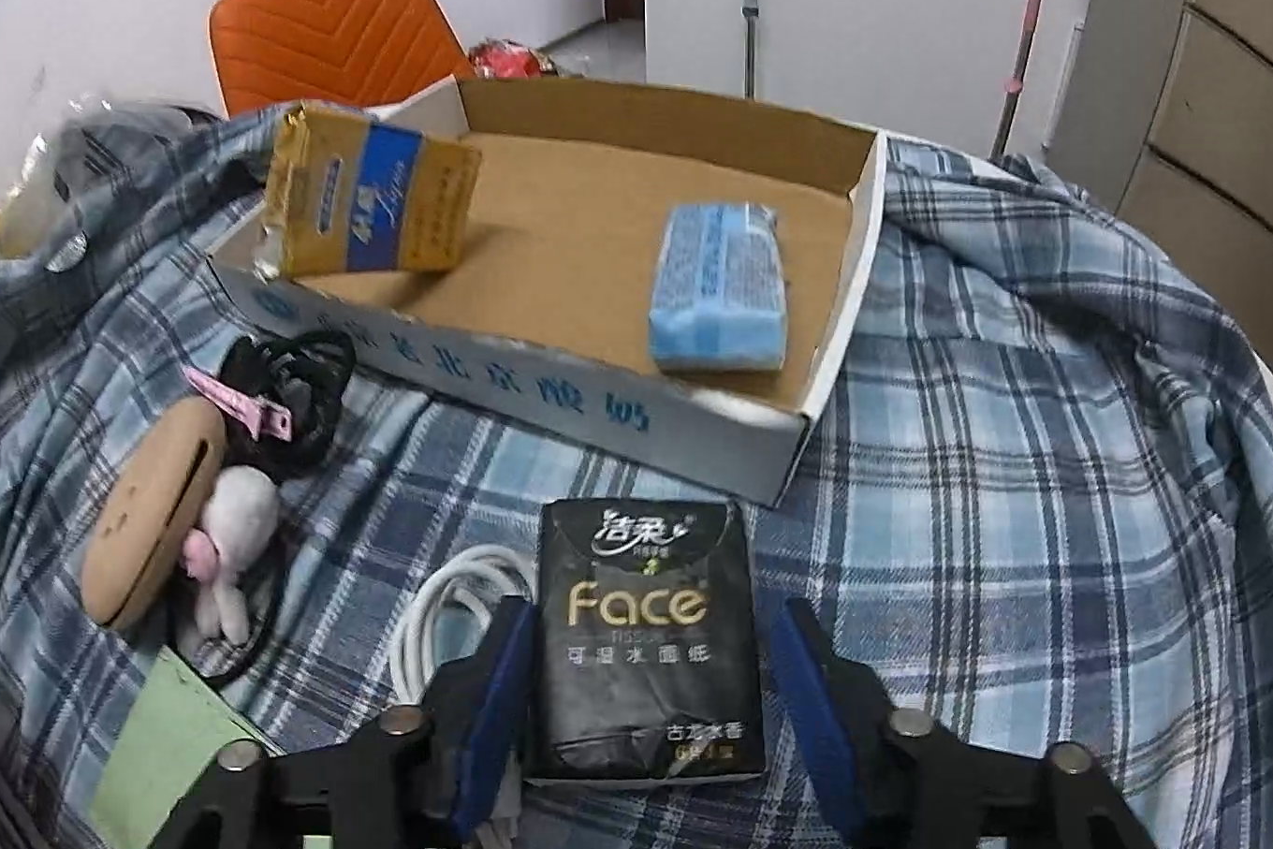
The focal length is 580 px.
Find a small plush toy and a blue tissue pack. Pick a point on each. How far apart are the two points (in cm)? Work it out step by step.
Small plush toy: at (228, 549), depth: about 12.2 cm
Blue tissue pack: at (721, 287), depth: about 16.9 cm
Difference in the image plane: about 15.4 cm
Depth difference = 16.9 - 12.2 = 4.7 cm
Straight-line distance = sqrt(difference in the image plane^2 + depth difference^2) = sqrt(15.4^2 + 4.7^2) = 16.1 cm
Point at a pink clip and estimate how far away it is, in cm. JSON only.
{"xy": [242, 404], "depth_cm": 15.0}
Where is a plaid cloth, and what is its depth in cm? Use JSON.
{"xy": [1025, 540], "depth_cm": 14.6}
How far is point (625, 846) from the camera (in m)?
0.11
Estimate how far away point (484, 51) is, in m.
1.92
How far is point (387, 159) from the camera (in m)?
0.16
